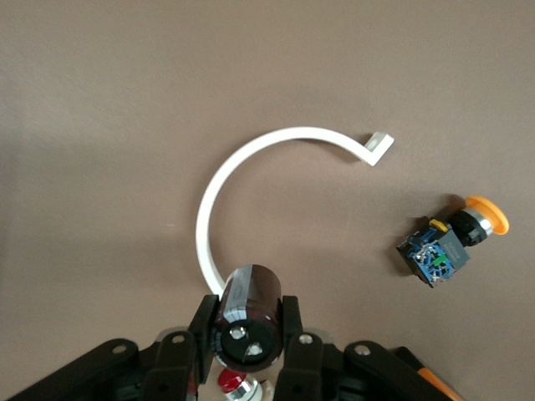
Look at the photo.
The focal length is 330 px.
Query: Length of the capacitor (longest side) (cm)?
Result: approx. 5.1 centimetres
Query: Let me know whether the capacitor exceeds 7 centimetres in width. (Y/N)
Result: N
